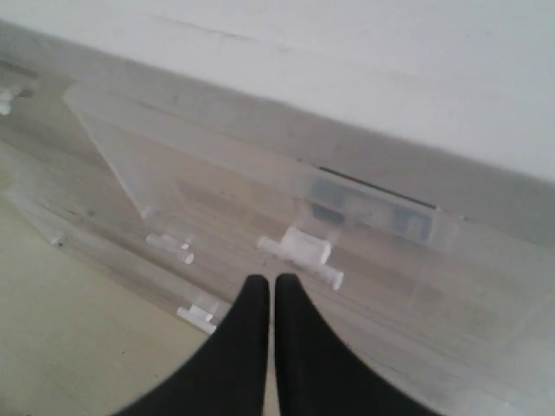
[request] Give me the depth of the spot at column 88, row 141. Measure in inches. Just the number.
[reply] 8.4
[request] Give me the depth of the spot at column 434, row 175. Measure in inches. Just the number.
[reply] 3.5
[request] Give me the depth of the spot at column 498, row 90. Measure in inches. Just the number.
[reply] 3.5
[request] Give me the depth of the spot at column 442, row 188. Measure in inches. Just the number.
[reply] 3.6
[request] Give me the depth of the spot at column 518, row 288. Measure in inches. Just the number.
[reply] 4.8
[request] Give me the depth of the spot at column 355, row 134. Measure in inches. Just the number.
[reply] 3.7
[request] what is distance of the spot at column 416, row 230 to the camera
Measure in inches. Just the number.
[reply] 4.9
